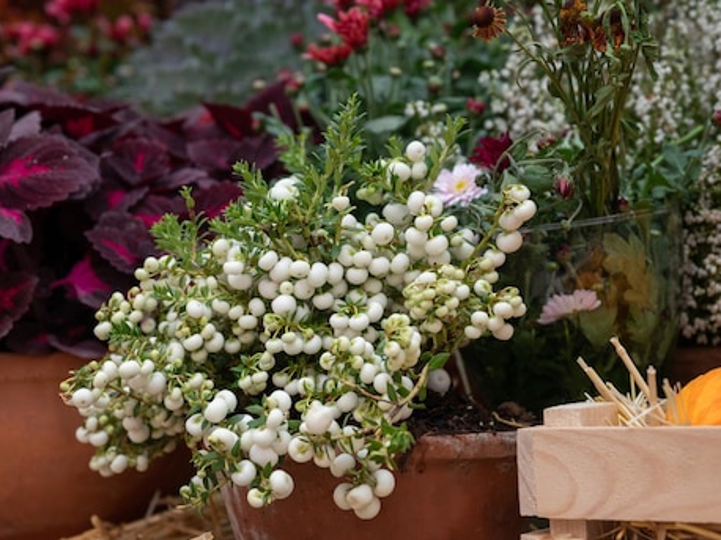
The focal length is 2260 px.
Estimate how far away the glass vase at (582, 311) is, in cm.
160.7
